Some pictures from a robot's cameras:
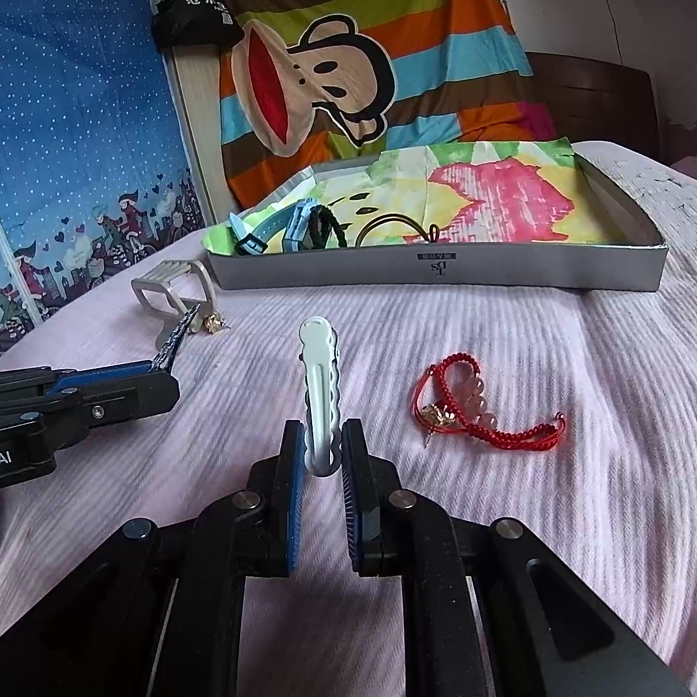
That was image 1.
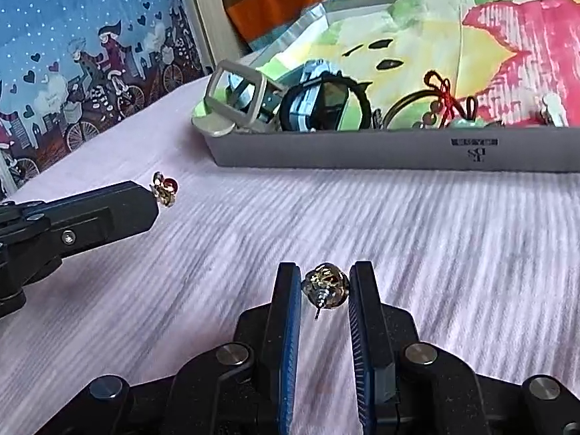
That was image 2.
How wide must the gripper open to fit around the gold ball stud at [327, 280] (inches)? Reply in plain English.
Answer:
0.5 in wide.
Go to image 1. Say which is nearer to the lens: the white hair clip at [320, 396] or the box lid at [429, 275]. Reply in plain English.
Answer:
Pretty sure it's the white hair clip.
